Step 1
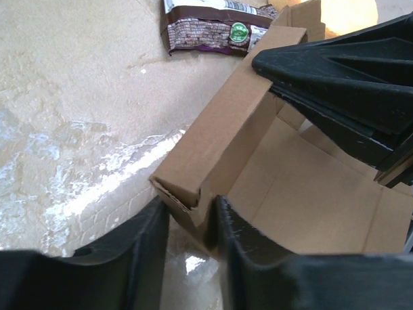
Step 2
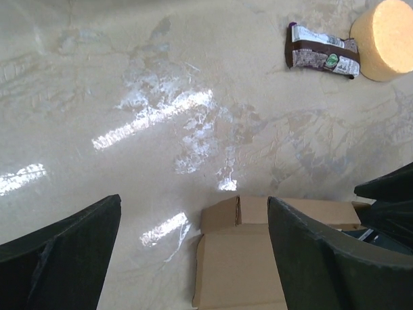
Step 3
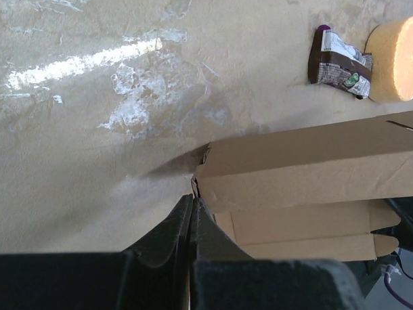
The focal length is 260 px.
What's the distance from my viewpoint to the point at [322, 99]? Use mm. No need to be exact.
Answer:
Looks like 310 mm.
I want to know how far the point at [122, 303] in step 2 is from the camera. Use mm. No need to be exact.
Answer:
Maybe 256 mm.
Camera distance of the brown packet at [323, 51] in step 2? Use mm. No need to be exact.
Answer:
It's about 339 mm away.
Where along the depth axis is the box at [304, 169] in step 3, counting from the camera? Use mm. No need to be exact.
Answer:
144 mm from the camera.
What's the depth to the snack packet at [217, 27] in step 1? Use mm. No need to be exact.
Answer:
Somewhere near 208 mm.
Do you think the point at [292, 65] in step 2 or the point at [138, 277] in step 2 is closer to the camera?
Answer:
The point at [138, 277] in step 2 is the nearer one.
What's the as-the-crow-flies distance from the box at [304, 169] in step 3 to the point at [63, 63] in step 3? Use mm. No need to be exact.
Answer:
It's about 151 mm.
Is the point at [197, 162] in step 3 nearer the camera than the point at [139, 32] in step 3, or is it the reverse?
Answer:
The point at [139, 32] in step 3 is nearer the lens.
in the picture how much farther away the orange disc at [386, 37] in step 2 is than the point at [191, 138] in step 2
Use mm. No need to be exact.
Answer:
Roughly 66 mm.
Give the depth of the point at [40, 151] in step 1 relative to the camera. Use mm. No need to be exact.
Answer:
Estimated at 159 mm.
